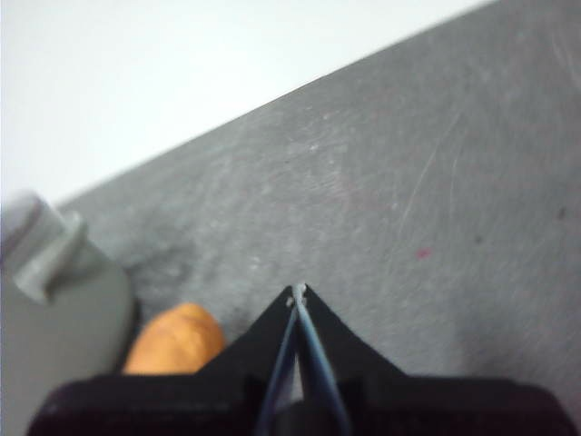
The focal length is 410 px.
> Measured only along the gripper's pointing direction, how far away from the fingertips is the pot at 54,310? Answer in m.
0.141 m from the fingertips.
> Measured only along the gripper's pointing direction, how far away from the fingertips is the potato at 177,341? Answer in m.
0.102 m from the fingertips.
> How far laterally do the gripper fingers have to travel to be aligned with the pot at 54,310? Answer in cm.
About 17.7 cm to the left, I think.
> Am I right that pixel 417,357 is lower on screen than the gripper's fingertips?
Yes.
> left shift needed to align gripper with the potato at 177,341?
yes
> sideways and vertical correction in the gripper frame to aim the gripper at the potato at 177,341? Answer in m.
Move the gripper 0.077 m to the left and 0.097 m down.
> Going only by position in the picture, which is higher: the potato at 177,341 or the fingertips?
In the picture, the fingertips appear higher than the potato at 177,341.
